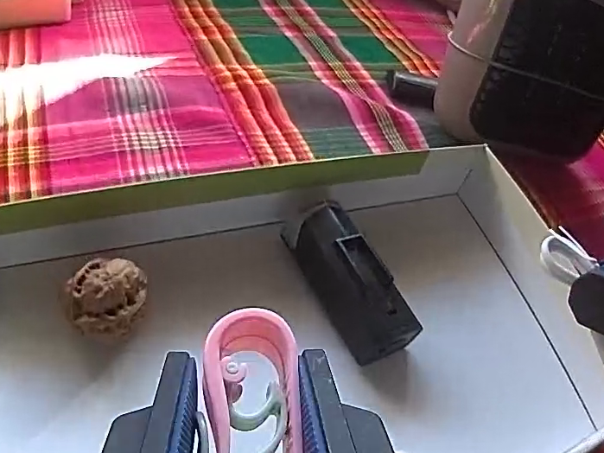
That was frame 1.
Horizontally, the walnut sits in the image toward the left.
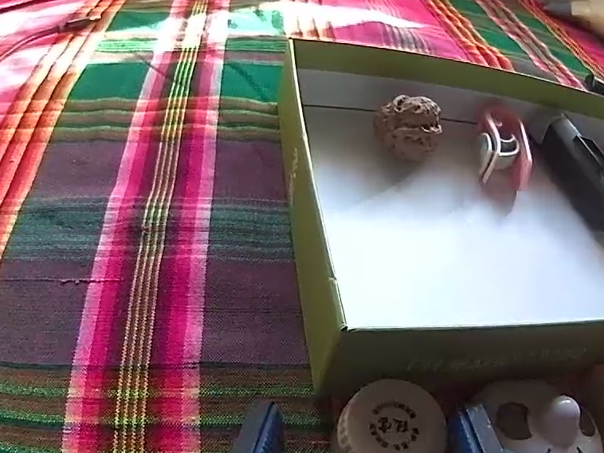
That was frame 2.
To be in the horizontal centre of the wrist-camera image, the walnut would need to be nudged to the left.
